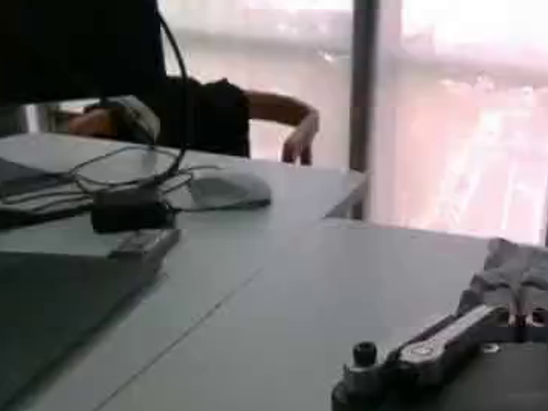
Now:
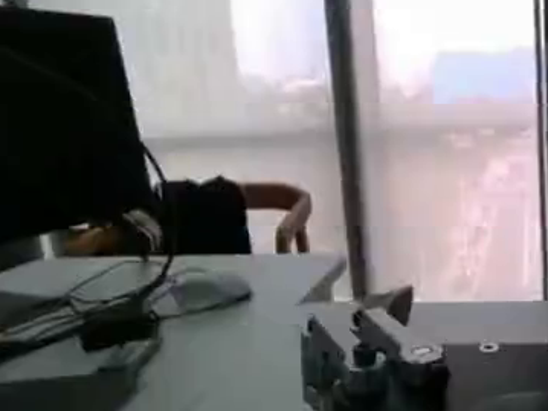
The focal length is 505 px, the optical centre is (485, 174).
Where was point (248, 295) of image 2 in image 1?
[268, 201]
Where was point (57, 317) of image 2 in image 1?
[61, 192]
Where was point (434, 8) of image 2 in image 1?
out of view
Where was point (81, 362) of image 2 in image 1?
[93, 243]
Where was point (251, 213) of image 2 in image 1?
[253, 123]
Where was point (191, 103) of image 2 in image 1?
out of view
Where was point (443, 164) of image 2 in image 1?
[458, 103]
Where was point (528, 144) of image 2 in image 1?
out of view
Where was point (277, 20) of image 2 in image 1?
out of view
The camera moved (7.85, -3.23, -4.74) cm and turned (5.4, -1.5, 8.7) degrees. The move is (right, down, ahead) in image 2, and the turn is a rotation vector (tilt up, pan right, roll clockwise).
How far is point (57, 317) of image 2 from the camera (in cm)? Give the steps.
In image 1: (61, 192)
Lens distortion: too large to triangulate
Depth ≈ 65.6 cm
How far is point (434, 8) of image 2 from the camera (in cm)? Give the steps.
In image 1: out of view, so can't triangulate
Depth ≈ 167.5 cm
